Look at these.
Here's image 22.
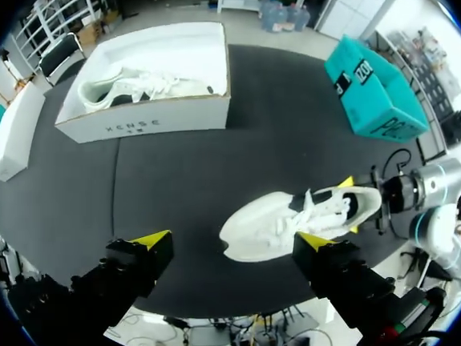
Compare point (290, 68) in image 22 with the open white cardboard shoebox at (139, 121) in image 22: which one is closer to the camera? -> open white cardboard shoebox at (139, 121) in image 22
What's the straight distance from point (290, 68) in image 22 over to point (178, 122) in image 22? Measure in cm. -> 37
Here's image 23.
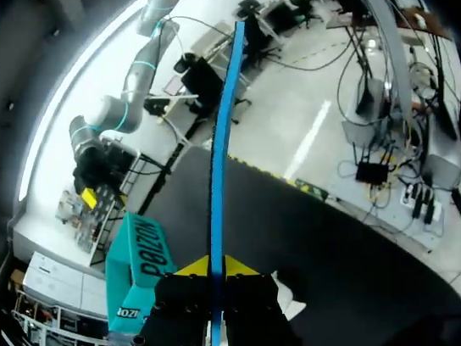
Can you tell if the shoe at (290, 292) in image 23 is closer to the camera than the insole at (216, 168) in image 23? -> no
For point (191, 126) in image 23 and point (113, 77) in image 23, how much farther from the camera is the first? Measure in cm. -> 103
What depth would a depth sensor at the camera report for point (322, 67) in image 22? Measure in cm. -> 44
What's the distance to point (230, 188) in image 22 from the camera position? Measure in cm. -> 31
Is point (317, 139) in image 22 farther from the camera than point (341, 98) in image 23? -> no
